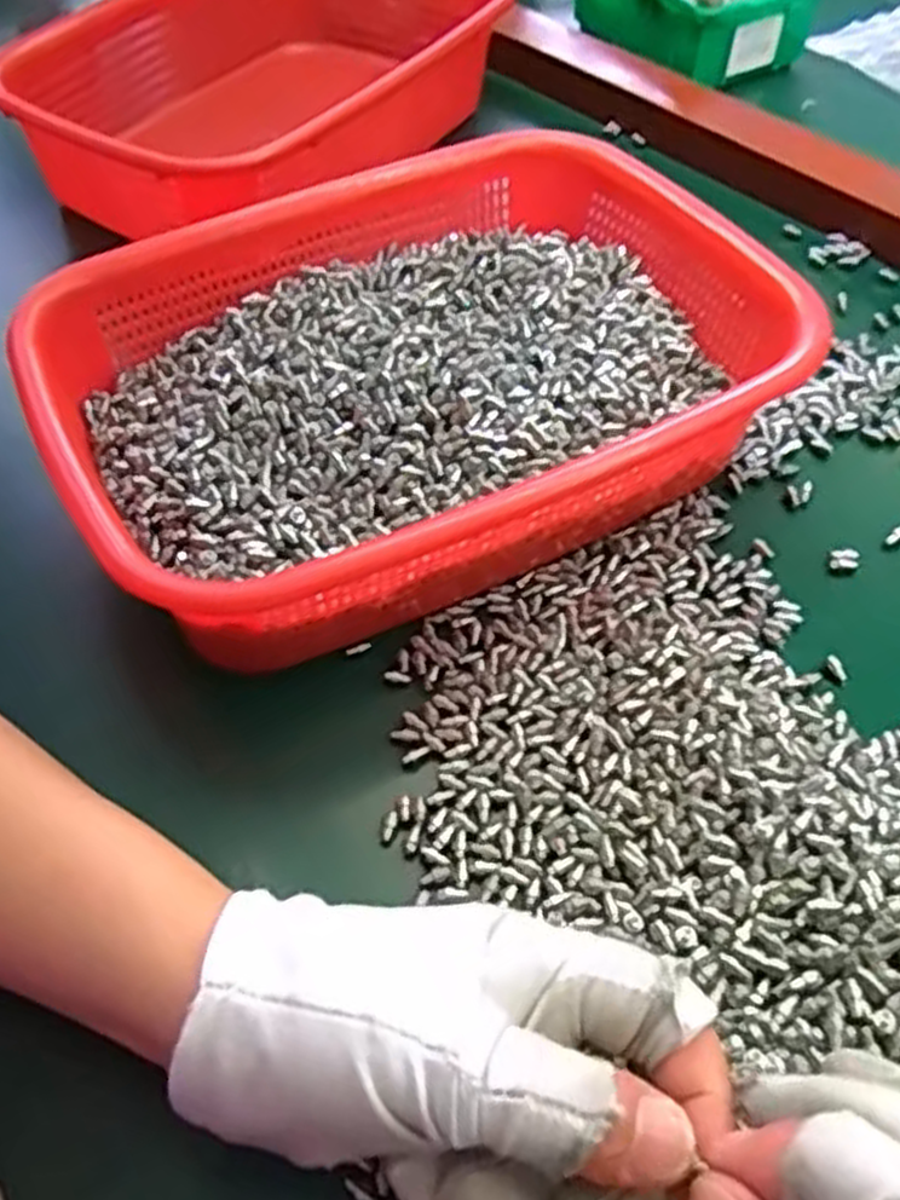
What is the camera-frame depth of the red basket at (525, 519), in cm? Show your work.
Edges: (76, 530), (815, 287)
Physical size across the view ≈ 32.3 cm
Size in the image = √((815 − 76)² + (530 − 287)²) = 778 px
Focal length ≈ 950 px
Distance from the camera = focal length × physical size / size in the image = 950 × 32.3 / 778 = 39.4 cm
